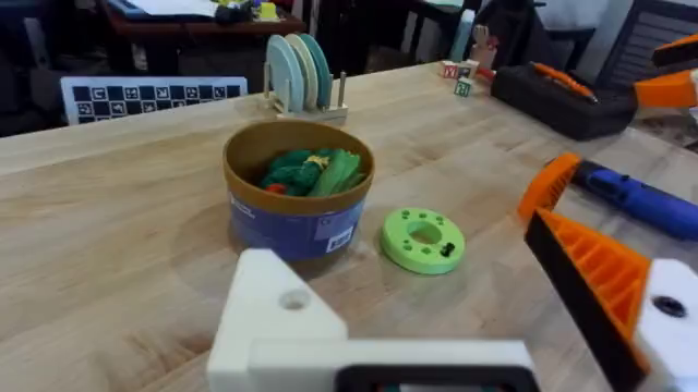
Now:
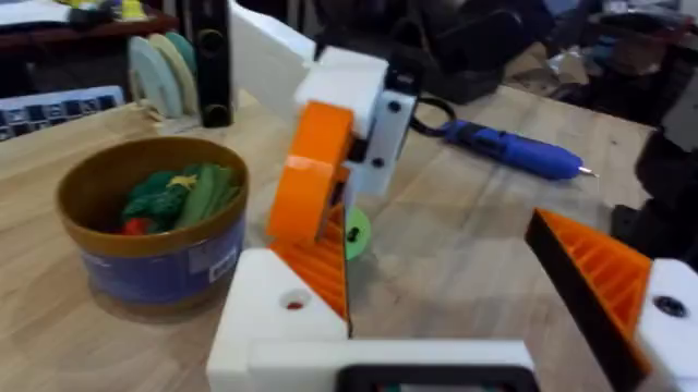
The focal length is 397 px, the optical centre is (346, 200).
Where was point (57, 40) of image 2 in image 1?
[204, 32]
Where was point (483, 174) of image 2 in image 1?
[594, 219]
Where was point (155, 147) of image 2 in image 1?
[294, 128]
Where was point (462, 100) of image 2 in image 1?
[581, 136]
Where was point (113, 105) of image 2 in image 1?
[239, 94]
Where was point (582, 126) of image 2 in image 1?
out of view
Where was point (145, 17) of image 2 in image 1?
[278, 19]
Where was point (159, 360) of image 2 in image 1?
hidden
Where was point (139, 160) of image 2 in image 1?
[279, 137]
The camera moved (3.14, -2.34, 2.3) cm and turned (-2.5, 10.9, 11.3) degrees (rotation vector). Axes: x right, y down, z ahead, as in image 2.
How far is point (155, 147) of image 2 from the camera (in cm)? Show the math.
Match in image 1: (294, 128)
Lens distortion: small
Without the rotation = (294, 128) rotated by (2.5, -10.9, -11.3) degrees = (198, 126)
Disparity in x = 198 − 155 = 43 px
Pixels from centre = 198 − 346 = -148 px
Depth = (focal length × move right − pixels from centre × move ahead) / disparity = (397 × 3.14 − (-148) × 2.3) / 43 = (1246.58 − (-340.4)) / 43 = 1586.98 / 43 = 36.9 cm
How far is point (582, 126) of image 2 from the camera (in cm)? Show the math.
Match in image 1: out of view, so can't triangulate
Estimated depth ≈ 76.2 cm
